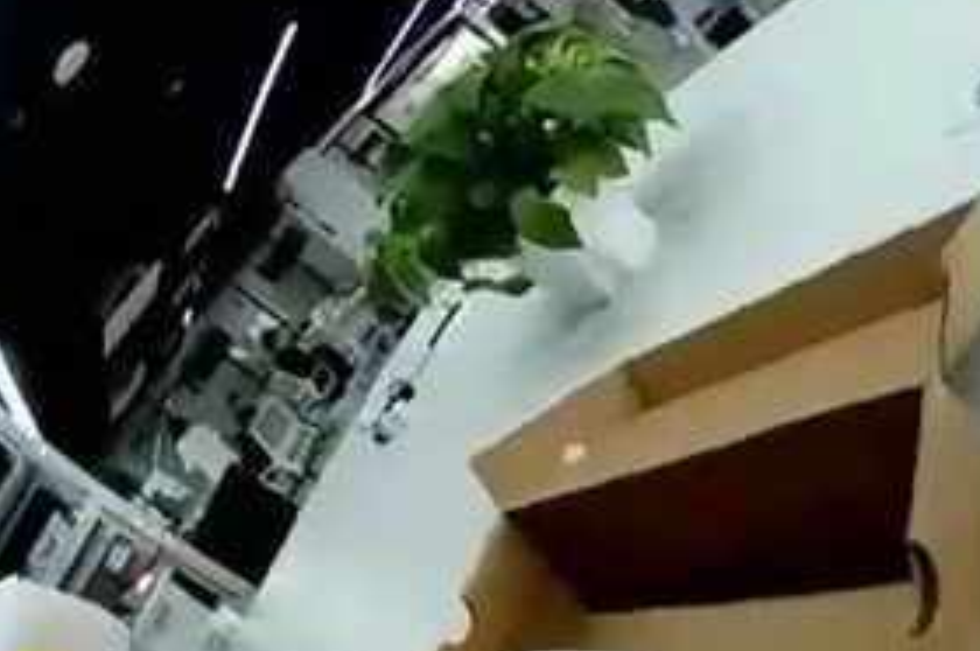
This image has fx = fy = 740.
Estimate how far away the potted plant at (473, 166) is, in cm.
74.9
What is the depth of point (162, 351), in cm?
582.3
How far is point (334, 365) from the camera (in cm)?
579.7
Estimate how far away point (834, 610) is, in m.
0.306
